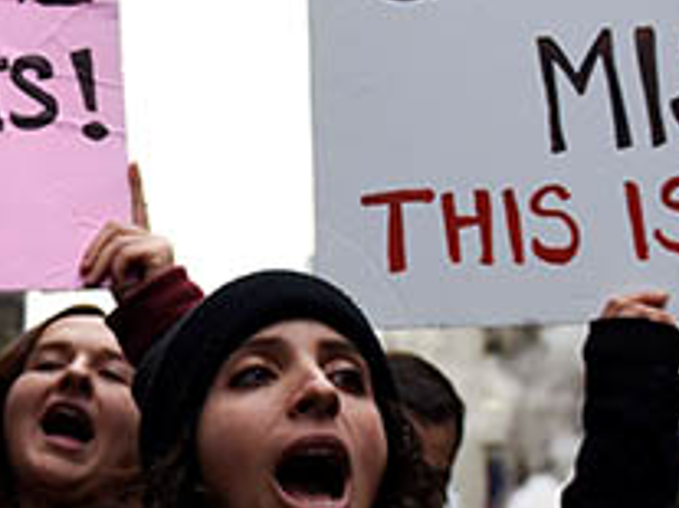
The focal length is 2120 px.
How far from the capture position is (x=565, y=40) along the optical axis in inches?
137

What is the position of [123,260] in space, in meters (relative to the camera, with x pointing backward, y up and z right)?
(-3.20, -0.01, -0.33)

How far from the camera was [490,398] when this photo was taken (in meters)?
60.0

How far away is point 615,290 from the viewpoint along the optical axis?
3306 millimetres

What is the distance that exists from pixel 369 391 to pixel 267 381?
13 centimetres

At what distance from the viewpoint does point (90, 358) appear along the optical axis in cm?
343

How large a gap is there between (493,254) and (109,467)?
69cm

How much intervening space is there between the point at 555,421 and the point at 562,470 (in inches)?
174

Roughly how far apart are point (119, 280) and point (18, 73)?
452 millimetres

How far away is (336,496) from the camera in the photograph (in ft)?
8.52

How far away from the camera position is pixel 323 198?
3.36m

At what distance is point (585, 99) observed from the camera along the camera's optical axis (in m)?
3.43

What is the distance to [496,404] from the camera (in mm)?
60214

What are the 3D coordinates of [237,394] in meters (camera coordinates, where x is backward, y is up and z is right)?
(-2.59, -0.17, -0.12)

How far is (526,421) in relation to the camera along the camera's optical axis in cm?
5797

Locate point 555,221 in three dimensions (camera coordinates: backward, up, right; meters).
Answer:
(-3.37, 0.05, 0.34)
